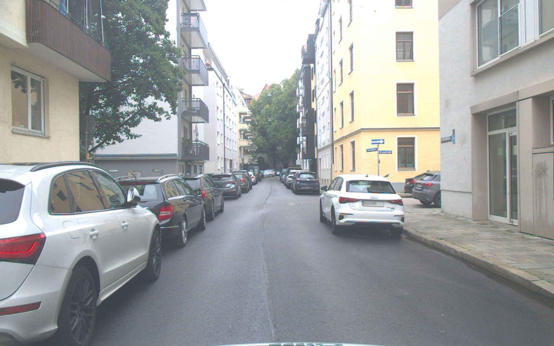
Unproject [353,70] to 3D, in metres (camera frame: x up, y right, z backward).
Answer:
(6.57, 4.95, -32.26)

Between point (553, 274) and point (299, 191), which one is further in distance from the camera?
point (299, 191)

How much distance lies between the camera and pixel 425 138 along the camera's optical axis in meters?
29.7

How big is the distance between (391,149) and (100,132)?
721 inches

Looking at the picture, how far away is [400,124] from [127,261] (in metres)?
26.4

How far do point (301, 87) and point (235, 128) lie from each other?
503 inches

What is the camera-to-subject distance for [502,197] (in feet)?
42.2

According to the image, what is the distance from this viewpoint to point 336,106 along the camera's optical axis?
4033 cm

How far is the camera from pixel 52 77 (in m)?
12.8

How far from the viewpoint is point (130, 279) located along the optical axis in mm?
5309

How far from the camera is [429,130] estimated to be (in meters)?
29.7

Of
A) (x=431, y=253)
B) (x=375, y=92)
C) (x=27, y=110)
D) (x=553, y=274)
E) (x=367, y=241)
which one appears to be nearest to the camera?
(x=553, y=274)

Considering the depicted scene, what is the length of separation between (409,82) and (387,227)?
20.2m

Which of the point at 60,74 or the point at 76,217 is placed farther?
the point at 60,74

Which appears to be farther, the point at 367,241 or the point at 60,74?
the point at 60,74

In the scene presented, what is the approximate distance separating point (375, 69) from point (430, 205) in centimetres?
1262

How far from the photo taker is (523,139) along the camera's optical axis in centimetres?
1042

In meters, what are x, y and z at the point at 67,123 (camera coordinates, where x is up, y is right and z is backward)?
(1.32, -6.31, -13.73)

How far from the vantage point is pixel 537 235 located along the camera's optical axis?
978 cm

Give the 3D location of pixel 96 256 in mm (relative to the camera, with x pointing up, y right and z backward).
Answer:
(-766, -1713, -4323)

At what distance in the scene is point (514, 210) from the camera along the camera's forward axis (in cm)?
1161

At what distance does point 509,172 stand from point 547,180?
92.6 inches

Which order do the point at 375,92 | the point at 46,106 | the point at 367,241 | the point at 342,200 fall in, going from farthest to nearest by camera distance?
1. the point at 375,92
2. the point at 46,106
3. the point at 342,200
4. the point at 367,241
